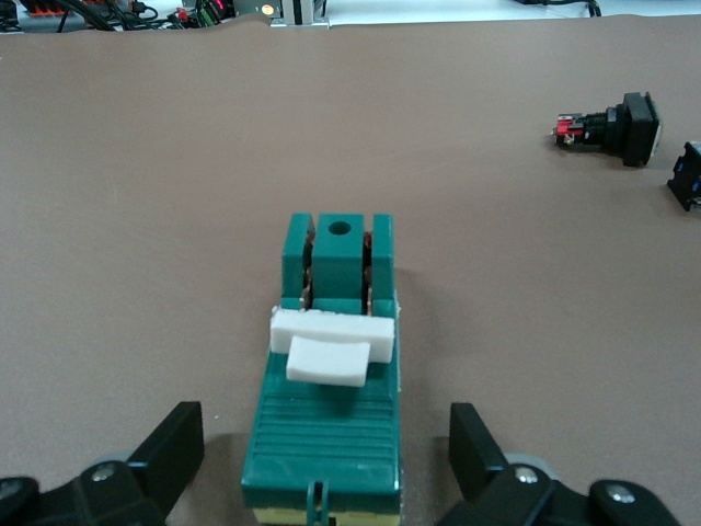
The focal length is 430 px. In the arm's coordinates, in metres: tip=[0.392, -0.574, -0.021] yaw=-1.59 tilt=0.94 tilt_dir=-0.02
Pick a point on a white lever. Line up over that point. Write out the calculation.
White lever: at (328, 347)
Going straight down, the gripper lands at: (327, 428)
Gap right in the image ≈ 0.004 m
Gap up in the image ≈ -0.003 m
Image right, in the arm's axes = (cos(yaw), sin(yaw)) = (cos(-1.59), sin(-1.59)) = (-0.019, -1.000)
Image up, in the arm's axes = (-sin(yaw), cos(yaw)) = (1.000, -0.019)
Move = gap right * image right + gap up * image up = 0.004 * (-0.019, -1.000) + (-0.003) * (1.000, -0.019) = (-0.003, -0.004) m
New position = tip + move = (0.392, -0.574) + (-0.003, -0.004) = (0.389, -0.578) m
Length of the move = sqrt((-0.003)^2 + (-0.004)^2) = 0.005 m
Lined up to begin with (within 0.02 m)? 0.005 < 0.02, so yes
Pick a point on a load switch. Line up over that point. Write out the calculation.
Load switch: at (329, 379)
Going straight down, the gripper lands at: (327, 428)
Gap right in the image ≈ 0.004 m
Gap up in the image ≈ -0.014 m, ignoring height (the point only appears above the landing spot because of the viewpoint)
Image right, in the arm's axes = (cos(yaw), sin(yaw)) = (cos(-1.59), sin(-1.59)) = (-0.019, -1.000)
Image up, in the arm's axes = (-sin(yaw), cos(yaw)) = (1.000, -0.019)
Move = gap right * image right + gap up * image up = 0.004 * (-0.019, -1.000) + (-0.014) * (1.000, -0.019) = (-0.014, -0.004) m
New position = tip + move = (0.392, -0.574) + (-0.014, -0.004) = (0.378, -0.578) m
Length of the move = sqrt((-0.014)^2 + (-0.004)^2) = 0.015 m
Lined up to begin with (within 0.02 m)? 0.015 < 0.02, so yes
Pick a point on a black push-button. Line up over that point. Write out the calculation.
Black push-button: at (615, 129)
Going straight down, the gripper lands at: (327, 428)
Gap right in the image ≈ 0.195 m
Gap up in the image ≈ 0.197 m
Image right, in the arm's axes = (cos(yaw), sin(yaw)) = (cos(-1.59), sin(-1.59)) = (-0.019, -1.000)
Image up, in the arm's axes = (-sin(yaw), cos(yaw)) = (1.000, -0.019)
Move = gap right * image right + gap up * image up = 0.195 * (-0.019, -1.000) + 0.197 * (1.000, -0.019) = (0.193, -0.199) m
New position = tip + move = (0.392, -0.574) + (0.193, -0.199) = (0.585, -0.773) m
Length of the move = sqrt(0.193^2 + (-0.199)^2) = 0.277 m
Lined up to begin with (within 0.02 m)? 0.277 >= 0.02, so no
